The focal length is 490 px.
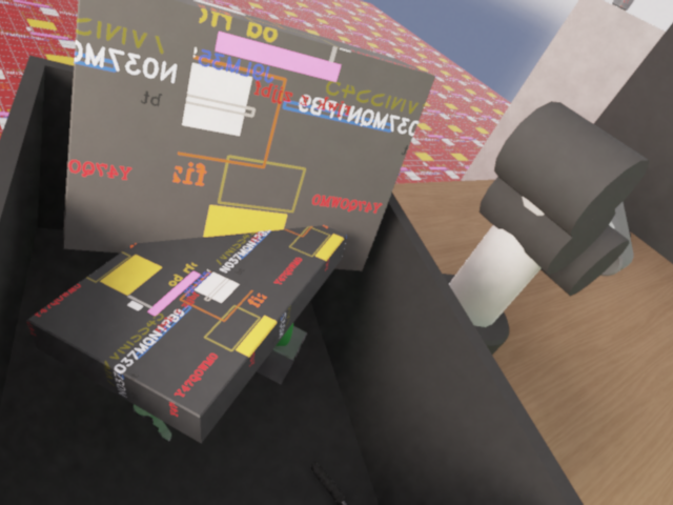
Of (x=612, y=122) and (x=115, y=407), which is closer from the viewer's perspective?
(x=115, y=407)

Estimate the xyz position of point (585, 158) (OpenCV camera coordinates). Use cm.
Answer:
(21.3, -8.1, 43.1)

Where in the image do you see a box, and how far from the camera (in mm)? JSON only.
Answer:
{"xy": [229, 127], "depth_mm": 313}

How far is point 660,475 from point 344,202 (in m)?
0.51

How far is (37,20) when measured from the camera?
2.26 m

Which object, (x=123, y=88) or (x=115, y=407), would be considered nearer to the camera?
(x=123, y=88)

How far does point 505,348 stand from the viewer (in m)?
0.64

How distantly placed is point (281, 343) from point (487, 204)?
27.1 cm

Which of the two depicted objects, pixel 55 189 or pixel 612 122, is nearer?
pixel 55 189

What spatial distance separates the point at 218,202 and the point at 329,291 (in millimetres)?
206

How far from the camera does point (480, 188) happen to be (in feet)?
3.33

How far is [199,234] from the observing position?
34.3cm

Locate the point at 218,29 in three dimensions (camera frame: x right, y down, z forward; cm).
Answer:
(-6.8, -12.8, 28.2)

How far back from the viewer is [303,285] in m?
0.32

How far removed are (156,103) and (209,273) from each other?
10.9 cm

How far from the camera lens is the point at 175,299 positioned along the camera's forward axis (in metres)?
0.30

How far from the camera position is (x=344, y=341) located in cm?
47.6

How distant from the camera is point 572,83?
1.85 m
